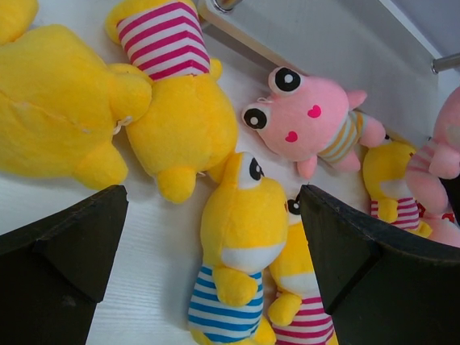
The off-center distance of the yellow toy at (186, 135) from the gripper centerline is 3 centimetres to the left.
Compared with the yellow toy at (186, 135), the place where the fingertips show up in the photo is lower.
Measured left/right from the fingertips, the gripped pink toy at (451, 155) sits 27 centimetres to the right.
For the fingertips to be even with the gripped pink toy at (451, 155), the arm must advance 15 centimetres.
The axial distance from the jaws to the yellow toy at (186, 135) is 10 centimetres.
